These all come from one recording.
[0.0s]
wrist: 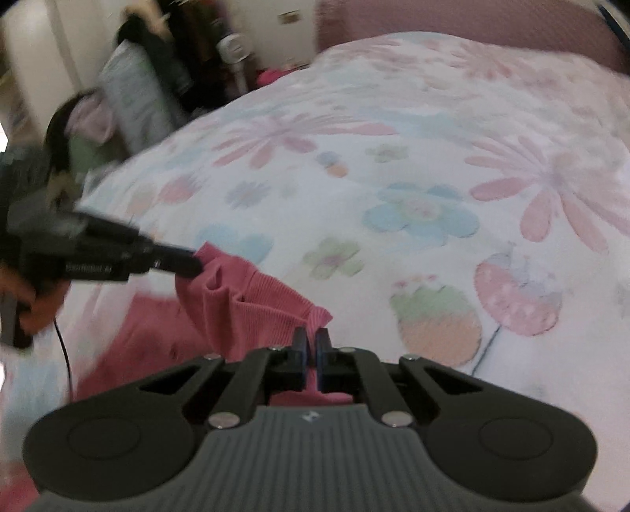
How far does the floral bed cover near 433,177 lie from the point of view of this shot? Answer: About 16.3 in
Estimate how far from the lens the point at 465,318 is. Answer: About 9.7 in
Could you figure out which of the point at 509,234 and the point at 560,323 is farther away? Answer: The point at 509,234
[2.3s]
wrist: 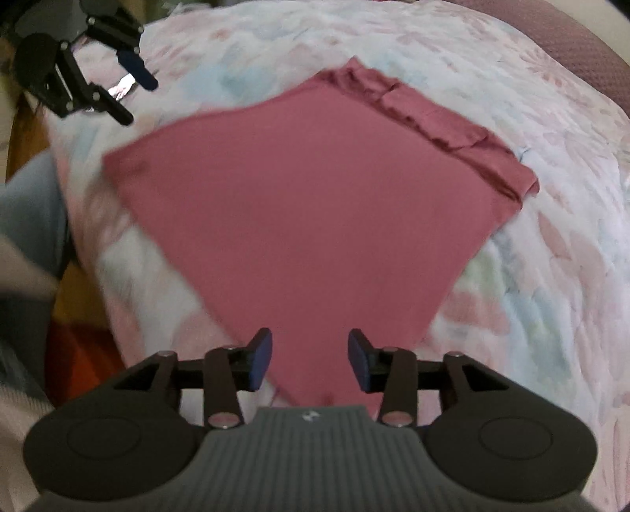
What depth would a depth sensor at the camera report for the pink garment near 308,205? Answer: About 11.1 in
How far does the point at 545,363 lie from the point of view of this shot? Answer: About 9.5 in
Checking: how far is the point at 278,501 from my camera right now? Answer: About 1.4 in
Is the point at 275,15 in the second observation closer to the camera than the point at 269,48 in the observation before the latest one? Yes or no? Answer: Yes
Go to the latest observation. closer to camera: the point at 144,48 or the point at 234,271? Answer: The point at 234,271
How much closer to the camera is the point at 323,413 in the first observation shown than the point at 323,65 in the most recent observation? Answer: 16.2 in
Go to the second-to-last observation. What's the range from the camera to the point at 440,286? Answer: About 10.9 in
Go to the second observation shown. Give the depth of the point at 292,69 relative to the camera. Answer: About 17.9 in
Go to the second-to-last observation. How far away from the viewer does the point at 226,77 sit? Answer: About 77.8 in
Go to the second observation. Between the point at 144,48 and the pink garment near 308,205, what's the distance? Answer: About 27.9 in
